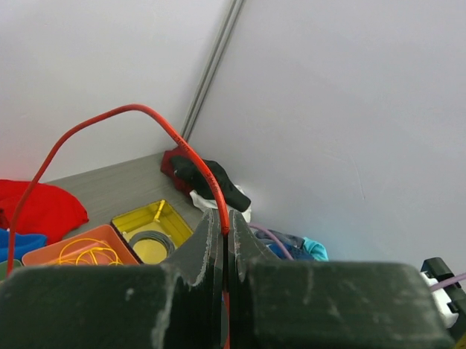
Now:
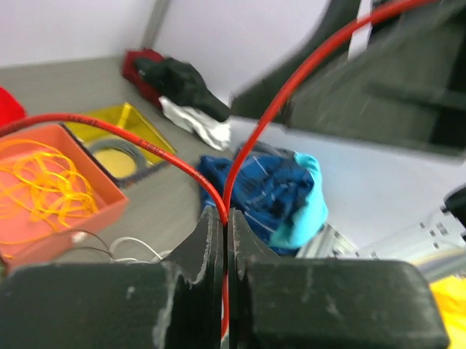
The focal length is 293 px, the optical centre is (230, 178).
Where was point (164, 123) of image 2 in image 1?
[193, 212]
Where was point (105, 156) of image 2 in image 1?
[141, 246]
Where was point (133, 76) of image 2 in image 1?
[170, 172]
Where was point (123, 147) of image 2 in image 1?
[157, 237]
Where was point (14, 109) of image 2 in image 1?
[79, 210]
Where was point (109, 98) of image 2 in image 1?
[149, 193]
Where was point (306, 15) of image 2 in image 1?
[308, 124]
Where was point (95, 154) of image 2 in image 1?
[134, 245]
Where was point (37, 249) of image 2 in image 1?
hidden
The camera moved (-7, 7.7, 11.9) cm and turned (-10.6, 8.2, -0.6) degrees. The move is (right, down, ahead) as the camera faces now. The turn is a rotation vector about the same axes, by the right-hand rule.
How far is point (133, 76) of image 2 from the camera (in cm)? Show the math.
Match in image 1: (170, 172)
Lens distortion: small
Without the rotation = (170, 172) rotated by (10.6, -8.2, 0.6) degrees = (123, 115)
Disparity in y = 115 - 76 = 39 px
Pixels from centre = 115 - 178 = -63 px
Depth = (focal length * move down - pixels from centre * move ahead) / disparity = (293 * 7.7 - (-63) * 11.9) / 39 = (2256.1 - (-749.7)) / 39 = 3005.8 / 39 = 77.1 cm
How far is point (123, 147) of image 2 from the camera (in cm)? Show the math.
Match in image 1: (157, 237)
Lens distortion: small
Without the rotation = (157, 237) rotated by (10.6, -8.2, 0.6) degrees = (112, 182)
Disparity in y = 182 - 147 = 35 px
Pixels from centre = 182 - 178 = 4 px
Depth = (focal length * move down - pixels from centre * move ahead) / disparity = (293 * 7.7 - 4 * 11.9) / 35 = (2256.1 - 47.6) / 35 = 2208.5 / 35 = 63.1 cm
